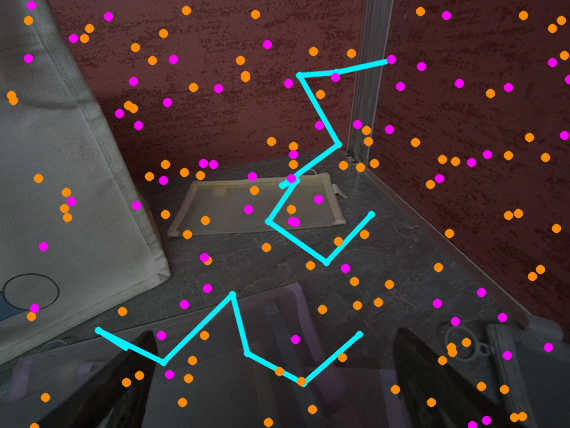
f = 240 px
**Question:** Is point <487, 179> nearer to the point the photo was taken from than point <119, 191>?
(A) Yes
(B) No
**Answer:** (B)

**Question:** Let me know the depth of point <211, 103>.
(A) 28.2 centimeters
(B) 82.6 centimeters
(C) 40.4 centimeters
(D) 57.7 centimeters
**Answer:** (C)

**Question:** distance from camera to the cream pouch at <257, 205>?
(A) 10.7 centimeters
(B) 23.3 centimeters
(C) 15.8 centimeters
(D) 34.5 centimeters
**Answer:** (D)

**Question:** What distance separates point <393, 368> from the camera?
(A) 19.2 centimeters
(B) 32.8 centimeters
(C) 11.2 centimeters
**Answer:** (A)

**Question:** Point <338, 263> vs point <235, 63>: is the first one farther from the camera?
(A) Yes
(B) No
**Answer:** (B)

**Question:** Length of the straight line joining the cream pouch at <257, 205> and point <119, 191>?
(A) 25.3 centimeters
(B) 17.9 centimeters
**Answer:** (B)

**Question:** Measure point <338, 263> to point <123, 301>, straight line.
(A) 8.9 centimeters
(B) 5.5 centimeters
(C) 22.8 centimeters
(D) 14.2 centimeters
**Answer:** (C)

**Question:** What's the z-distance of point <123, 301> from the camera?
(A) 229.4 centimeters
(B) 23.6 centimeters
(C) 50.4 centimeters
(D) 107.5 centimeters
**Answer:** (B)

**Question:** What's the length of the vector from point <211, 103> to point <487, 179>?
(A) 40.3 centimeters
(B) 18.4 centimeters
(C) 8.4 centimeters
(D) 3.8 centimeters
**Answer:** (A)

